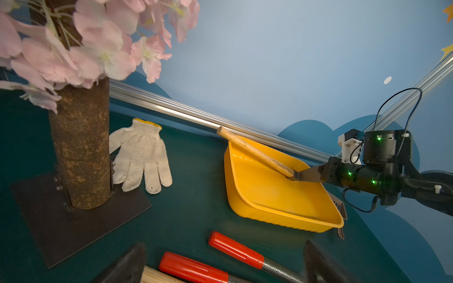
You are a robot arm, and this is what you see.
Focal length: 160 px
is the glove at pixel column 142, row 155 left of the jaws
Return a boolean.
true
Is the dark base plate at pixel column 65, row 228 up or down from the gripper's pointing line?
down
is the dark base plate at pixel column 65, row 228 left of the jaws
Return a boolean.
true
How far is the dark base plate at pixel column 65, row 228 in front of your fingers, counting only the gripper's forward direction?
about 9.3 centimetres
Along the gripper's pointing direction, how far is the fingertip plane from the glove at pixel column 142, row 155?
about 25.4 centimetres
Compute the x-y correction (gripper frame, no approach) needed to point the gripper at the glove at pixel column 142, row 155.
18.3 centimetres left, 7.7 centimetres down
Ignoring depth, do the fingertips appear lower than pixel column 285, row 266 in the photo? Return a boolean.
false
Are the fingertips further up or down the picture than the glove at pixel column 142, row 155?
down
